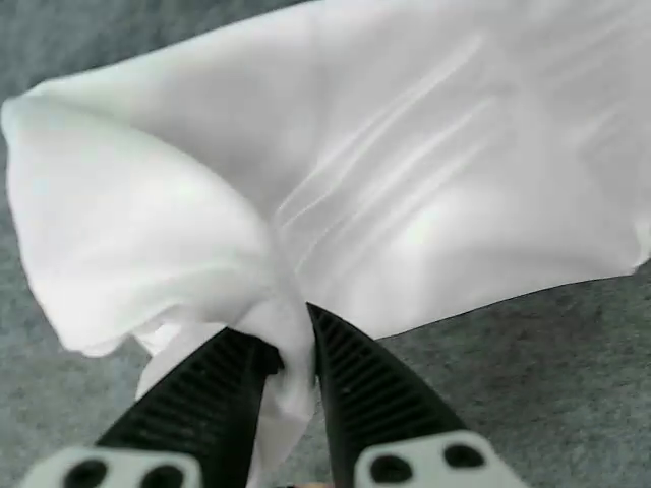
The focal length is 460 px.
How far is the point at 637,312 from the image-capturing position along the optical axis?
209mm

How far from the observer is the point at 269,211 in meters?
0.178

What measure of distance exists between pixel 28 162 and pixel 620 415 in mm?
294

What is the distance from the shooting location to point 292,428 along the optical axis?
13.1cm

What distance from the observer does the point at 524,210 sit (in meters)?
0.181

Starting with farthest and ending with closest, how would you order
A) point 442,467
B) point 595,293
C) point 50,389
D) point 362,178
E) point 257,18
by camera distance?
point 50,389, point 595,293, point 362,178, point 257,18, point 442,467

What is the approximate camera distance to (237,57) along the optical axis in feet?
0.488

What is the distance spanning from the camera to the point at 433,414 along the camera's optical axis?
85 millimetres

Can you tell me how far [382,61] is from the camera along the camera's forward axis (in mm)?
153

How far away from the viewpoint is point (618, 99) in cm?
16.4

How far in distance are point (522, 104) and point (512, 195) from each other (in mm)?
34

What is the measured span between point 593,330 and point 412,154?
12.6cm

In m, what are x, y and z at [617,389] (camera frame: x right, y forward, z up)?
(0.152, 0.232, -0.075)

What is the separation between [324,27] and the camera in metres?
0.146

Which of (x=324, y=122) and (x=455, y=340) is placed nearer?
(x=324, y=122)

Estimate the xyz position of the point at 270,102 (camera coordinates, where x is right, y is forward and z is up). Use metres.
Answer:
(-0.015, 0.157, 0.047)

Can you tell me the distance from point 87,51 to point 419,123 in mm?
116

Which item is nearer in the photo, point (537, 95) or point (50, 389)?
point (537, 95)

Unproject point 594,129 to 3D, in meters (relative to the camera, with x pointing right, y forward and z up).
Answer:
(0.102, 0.170, 0.040)

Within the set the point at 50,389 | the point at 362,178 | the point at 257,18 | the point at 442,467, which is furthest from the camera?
the point at 50,389

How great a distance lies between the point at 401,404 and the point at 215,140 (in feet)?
0.364

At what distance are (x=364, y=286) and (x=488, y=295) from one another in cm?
5.6

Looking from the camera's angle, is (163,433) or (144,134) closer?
(163,433)
